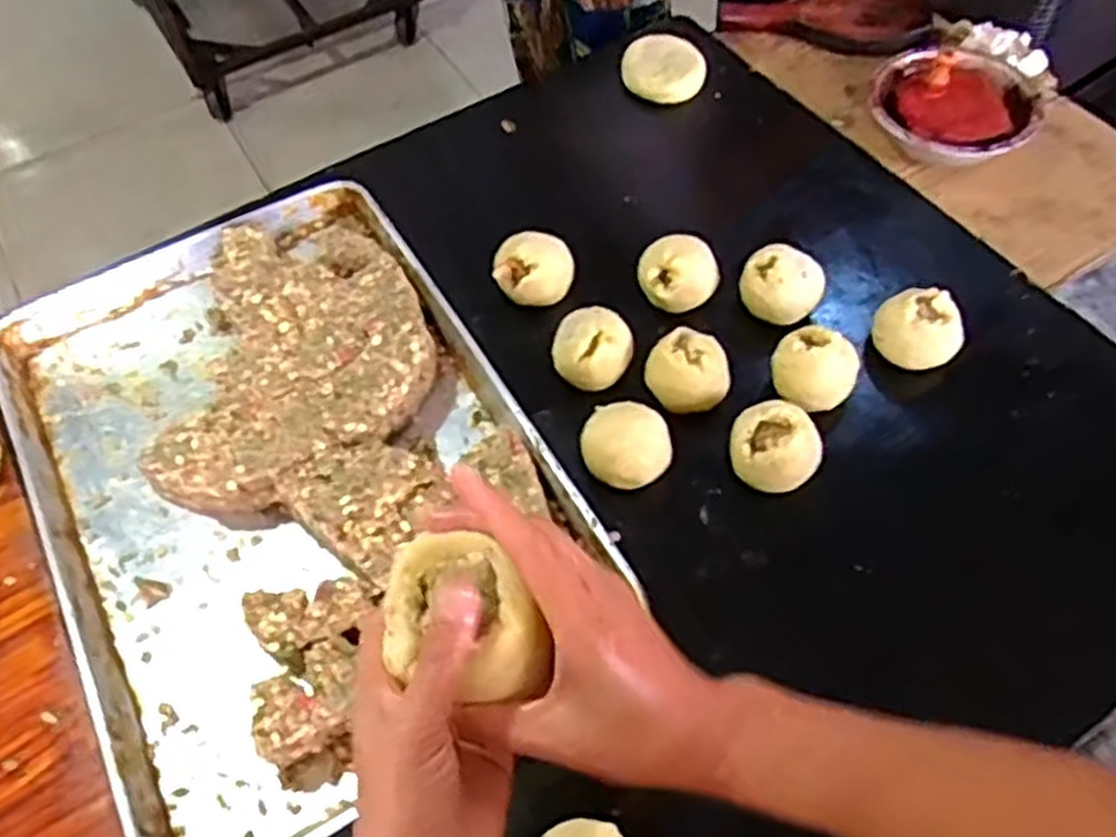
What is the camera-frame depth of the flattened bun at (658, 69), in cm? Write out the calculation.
Opposite edges: (620, 69), (707, 69)
Actual size parallel to the image plane ≈ 10.9 cm
Size in the image = 707 − 620 = 87 px
Focal length ≈ 850 px
Depth = focal length × actual size ÷ size in the image = 850 × 10.9 ÷ 87 = 106.5 cm
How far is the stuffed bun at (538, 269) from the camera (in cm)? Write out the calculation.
Opposite edges: (492, 270), (575, 270)
Actual size parallel to the image plane ≈ 8.4 cm
Size in the image = 575 − 492 = 83 px
Depth = focal length × actual size ÷ size in the image = 850 × 8.4 ÷ 83 = 86.0 cm
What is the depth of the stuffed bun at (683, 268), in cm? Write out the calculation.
Opposite edges: (637, 274), (720, 274)
Actual size parallel to the image plane ≈ 8.2 cm
Size in the image = 720 − 637 = 83 px
Depth = focal length × actual size ÷ size in the image = 850 × 8.2 ÷ 83 = 84.0 cm
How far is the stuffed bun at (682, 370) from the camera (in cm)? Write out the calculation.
Opposite edges: (644, 372), (730, 372)
Actual size parallel to the image plane ≈ 8.0 cm
Size in the image = 730 − 644 = 86 px
Depth = focal length × actual size ÷ size in the image = 850 × 8.0 ÷ 86 = 79.1 cm
